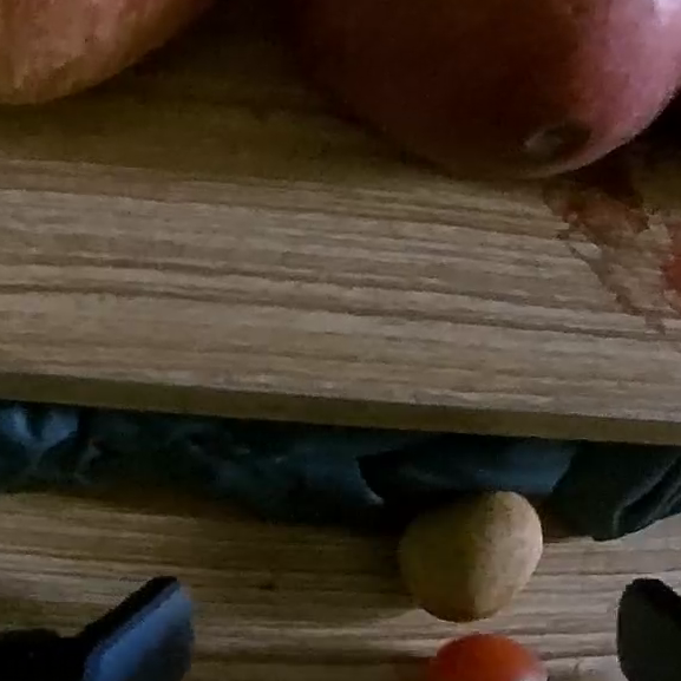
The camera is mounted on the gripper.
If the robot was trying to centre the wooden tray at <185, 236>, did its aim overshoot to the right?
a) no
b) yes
b
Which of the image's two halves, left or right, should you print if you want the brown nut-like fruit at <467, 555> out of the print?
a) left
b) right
a
